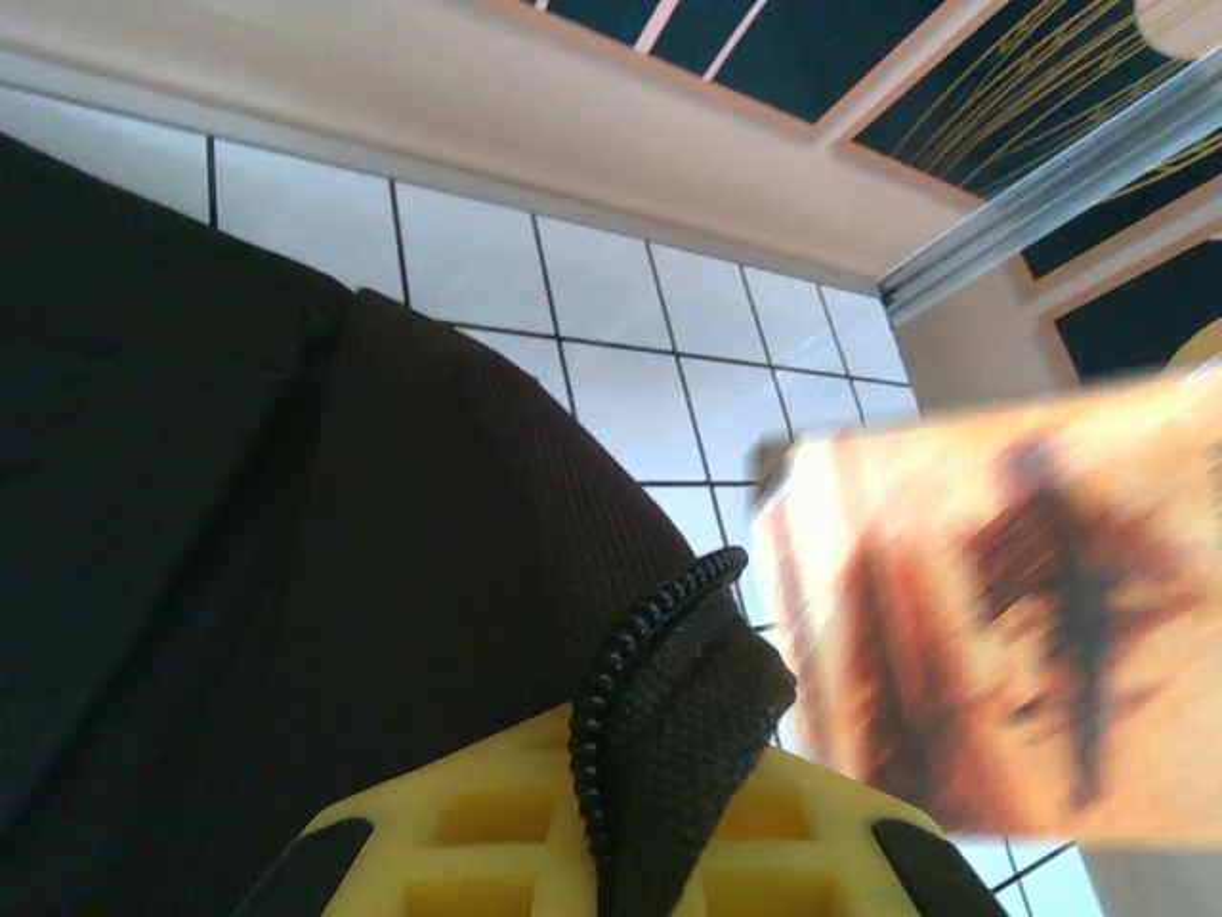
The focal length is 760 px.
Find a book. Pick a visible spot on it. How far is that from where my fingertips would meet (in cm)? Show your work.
Where the fingertips would meet: at (618, 737), depth ≈ 9.4 cm
Book: at (990, 583), depth ≈ 16.9 cm
Forward = object depth − fingertip depth = 16.9 − 9.4 = 7.5 cm
Right of the fingertips ≈ 8.5 cm
Down from the fingertips ≈ -0.7 cm
Straight-line distance = √(forward² + right² + down²) = √(7.5² + 8.5² + (-0.7)²) = 11.4 cm
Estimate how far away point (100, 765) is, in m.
0.260
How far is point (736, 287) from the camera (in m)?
0.620
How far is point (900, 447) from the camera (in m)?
0.175
